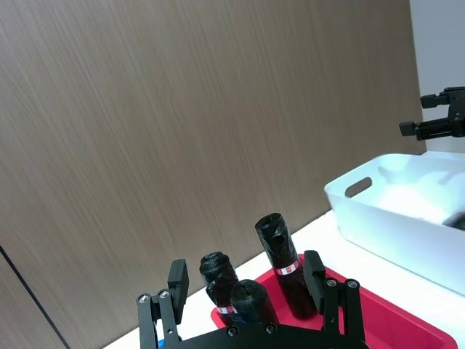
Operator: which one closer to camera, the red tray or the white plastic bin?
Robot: For the red tray versus the white plastic bin, closer to the camera is the red tray.
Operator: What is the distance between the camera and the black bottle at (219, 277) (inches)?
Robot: From the lens, the black bottle at (219, 277) is about 14.3 in away.
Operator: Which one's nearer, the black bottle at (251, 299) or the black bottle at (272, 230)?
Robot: Out of the black bottle at (251, 299) and the black bottle at (272, 230), closest to the camera is the black bottle at (251, 299).
